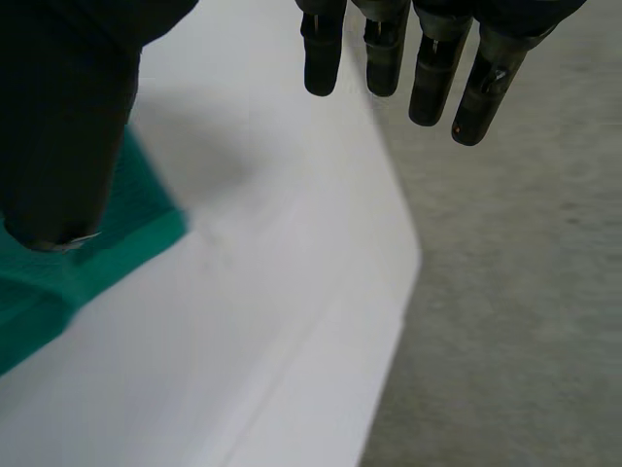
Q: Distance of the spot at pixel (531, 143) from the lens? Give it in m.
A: 0.486 meters
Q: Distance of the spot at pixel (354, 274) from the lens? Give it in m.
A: 0.389 meters
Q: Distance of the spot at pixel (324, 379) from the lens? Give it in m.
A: 0.304 meters
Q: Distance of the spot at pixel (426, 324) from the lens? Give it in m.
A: 0.686 meters
